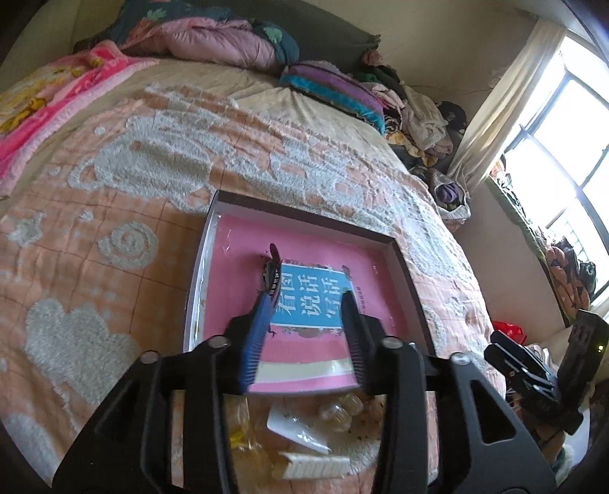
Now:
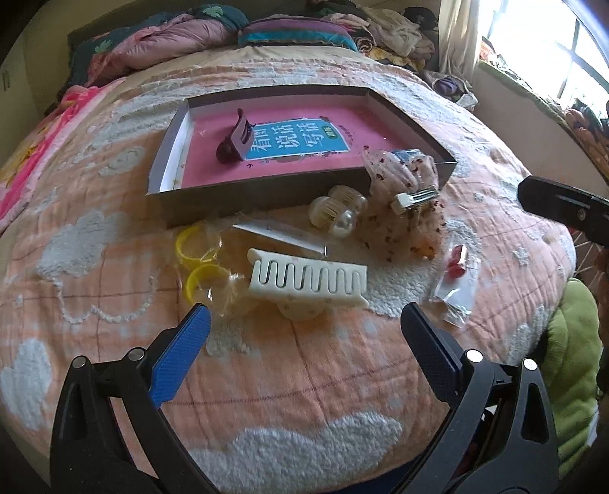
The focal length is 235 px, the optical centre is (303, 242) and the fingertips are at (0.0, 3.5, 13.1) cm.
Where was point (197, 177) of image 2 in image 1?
[218, 330]
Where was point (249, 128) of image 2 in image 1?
[278, 273]
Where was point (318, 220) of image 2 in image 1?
[325, 420]
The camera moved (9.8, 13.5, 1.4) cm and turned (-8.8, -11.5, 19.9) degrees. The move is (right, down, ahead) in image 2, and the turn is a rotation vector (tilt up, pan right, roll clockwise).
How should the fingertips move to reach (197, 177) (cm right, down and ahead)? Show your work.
Same point in image 1: (218, 330)
Lens distortion: too large to triangulate
Estimated depth ≈ 21.4 cm
Right of the camera ≈ -10.8 cm
Down from the camera ≈ -6.6 cm
Offset = (right, down, depth) − fingertips = (-10.8, -6.6, 21.4) − (0.0, 3.5, 13.1) = (-10.8, -10.1, 8.3) cm
Would closing now pinch that exact spot? no
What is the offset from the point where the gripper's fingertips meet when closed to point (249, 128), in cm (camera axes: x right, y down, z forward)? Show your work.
Same point in image 1: (278, 273)
Lens distortion: too large to triangulate
Estimated depth ≈ 25.1 cm
Right of the camera ≈ -6.4 cm
Down from the camera ≈ -13.6 cm
Offset = (right, down, depth) − fingertips = (-6.4, -13.6, 25.1) − (0.0, 3.5, 13.1) = (-6.4, -17.1, 12.0) cm
Would closing now pinch that exact spot? no
